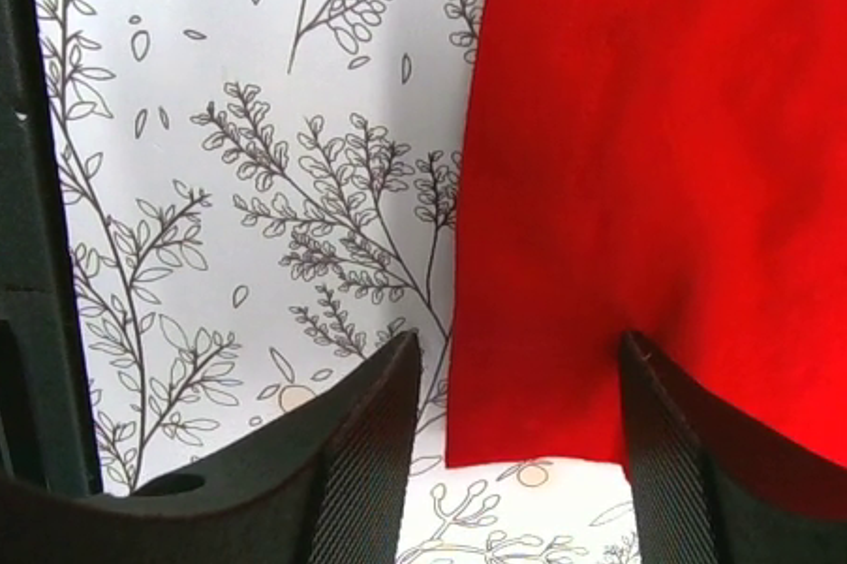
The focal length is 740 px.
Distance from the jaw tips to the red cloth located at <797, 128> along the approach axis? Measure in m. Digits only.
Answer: 0.019
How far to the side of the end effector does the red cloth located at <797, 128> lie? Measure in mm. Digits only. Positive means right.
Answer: 50
